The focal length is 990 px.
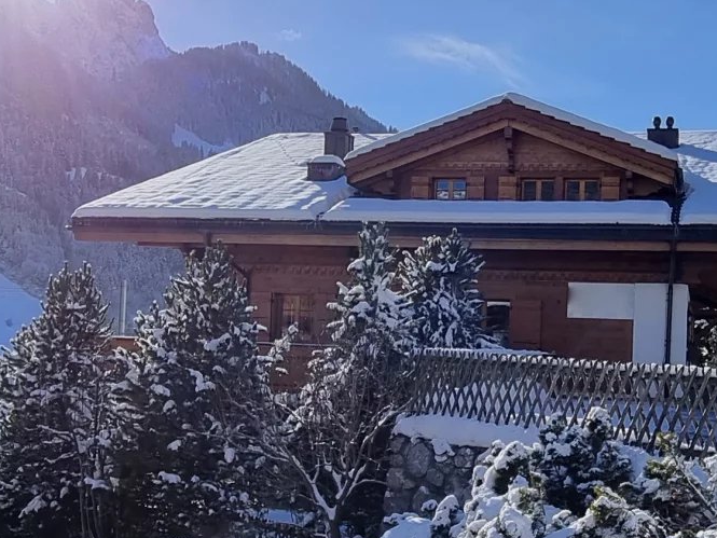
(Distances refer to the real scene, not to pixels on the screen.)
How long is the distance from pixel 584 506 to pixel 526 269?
9.77m

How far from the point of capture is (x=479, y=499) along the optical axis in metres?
10.5

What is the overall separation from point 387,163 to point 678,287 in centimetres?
594

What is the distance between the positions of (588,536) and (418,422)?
4.46 meters

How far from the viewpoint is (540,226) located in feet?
61.1

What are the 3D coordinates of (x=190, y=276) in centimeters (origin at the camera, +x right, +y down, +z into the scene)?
(-256, 12, 1472)

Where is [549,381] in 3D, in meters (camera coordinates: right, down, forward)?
(2.35, 1.43, 13.14)

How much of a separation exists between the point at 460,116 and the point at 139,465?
9.83 m

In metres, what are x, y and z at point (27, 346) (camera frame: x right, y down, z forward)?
(-5.34, 1.25, 15.41)

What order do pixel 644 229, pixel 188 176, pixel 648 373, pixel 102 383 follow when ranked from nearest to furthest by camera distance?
1. pixel 648 373
2. pixel 102 383
3. pixel 644 229
4. pixel 188 176

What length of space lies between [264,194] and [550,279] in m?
5.94

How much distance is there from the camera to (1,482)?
50.3ft

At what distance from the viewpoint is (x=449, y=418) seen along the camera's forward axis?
544 inches

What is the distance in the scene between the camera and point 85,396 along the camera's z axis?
15331 millimetres

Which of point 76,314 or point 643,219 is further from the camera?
point 643,219

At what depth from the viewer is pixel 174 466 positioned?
46.1 ft

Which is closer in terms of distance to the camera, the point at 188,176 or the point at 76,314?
the point at 76,314

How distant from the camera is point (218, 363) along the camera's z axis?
1415cm

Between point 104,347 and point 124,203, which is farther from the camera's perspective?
point 124,203

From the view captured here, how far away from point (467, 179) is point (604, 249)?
10.8ft

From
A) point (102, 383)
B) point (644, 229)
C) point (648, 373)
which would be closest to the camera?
point (648, 373)

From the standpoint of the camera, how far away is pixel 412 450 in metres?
14.0

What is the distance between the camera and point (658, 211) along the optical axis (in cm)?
1857
